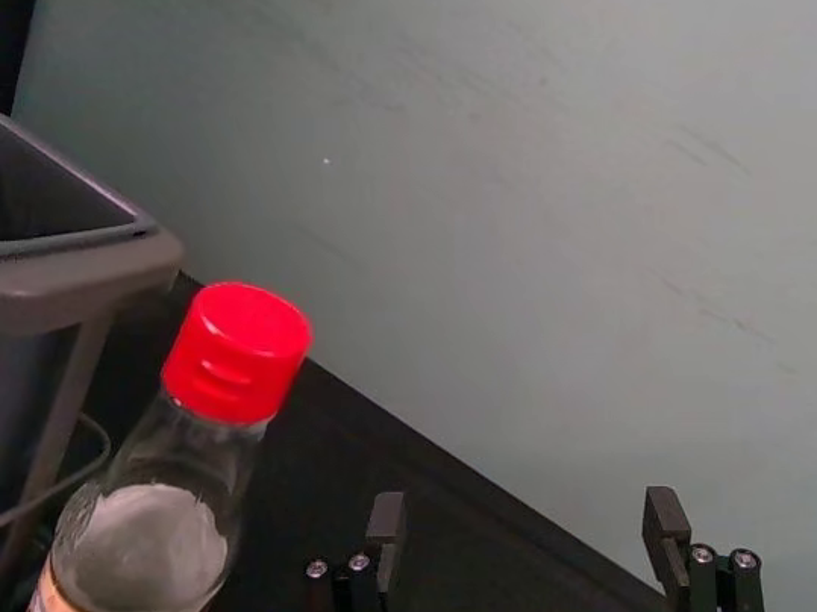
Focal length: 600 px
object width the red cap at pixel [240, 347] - 2.7 cm
